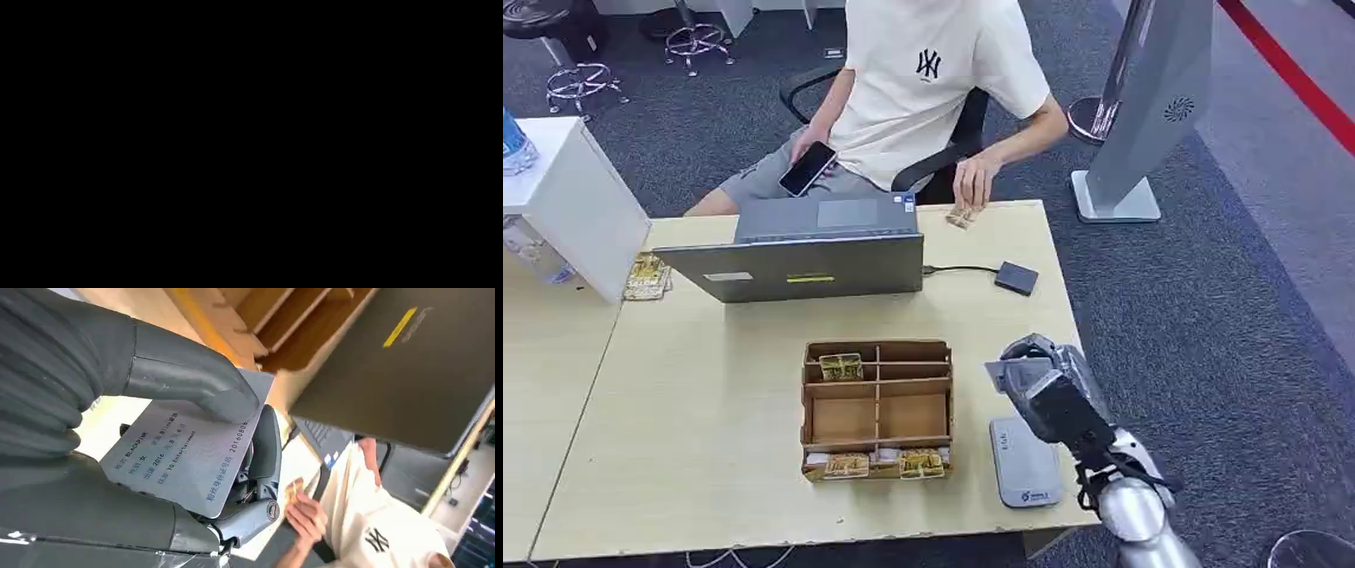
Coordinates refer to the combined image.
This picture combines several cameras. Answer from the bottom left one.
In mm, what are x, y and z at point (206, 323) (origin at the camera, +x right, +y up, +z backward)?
(-41, 107, -252)

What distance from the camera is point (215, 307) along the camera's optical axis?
8.36 inches

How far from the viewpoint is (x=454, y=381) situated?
24.8 cm

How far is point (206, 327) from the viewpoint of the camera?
0.261 metres

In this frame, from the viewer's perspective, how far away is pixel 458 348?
0.852 ft

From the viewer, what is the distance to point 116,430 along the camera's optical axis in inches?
10.76

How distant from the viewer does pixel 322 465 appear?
1.977 feet

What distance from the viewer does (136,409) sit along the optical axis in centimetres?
28.0

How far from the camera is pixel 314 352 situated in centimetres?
25.0

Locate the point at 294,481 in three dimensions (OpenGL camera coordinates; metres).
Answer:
(0.104, -0.113, -0.555)

